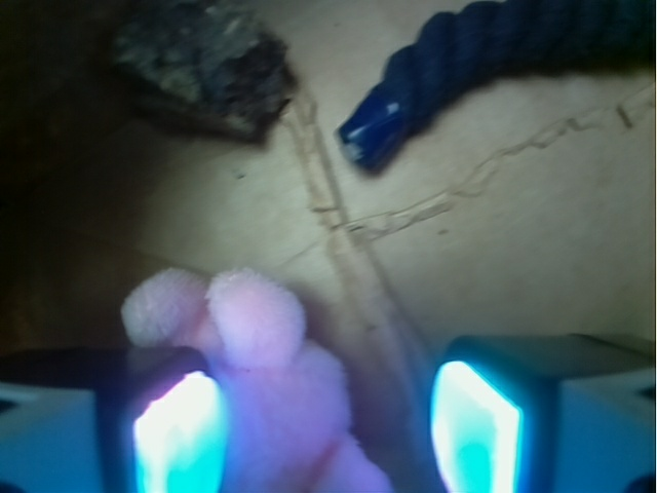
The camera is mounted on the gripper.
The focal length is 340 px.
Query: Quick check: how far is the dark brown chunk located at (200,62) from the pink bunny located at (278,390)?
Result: About 7.3 centimetres.
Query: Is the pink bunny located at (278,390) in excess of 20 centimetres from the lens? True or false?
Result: False.
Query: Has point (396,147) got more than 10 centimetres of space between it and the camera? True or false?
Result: False.
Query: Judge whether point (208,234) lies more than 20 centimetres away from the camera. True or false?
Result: False.
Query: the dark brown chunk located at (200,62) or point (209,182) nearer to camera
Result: The dark brown chunk located at (200,62).
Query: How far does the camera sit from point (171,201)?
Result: About 9.2 centimetres.
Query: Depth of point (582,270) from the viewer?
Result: About 8.0 centimetres.
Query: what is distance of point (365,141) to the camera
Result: About 7.6 centimetres.
